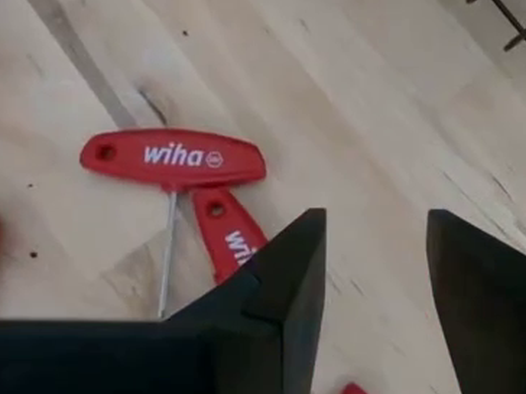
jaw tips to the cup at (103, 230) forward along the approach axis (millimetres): no cup in view
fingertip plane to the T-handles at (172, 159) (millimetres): 87
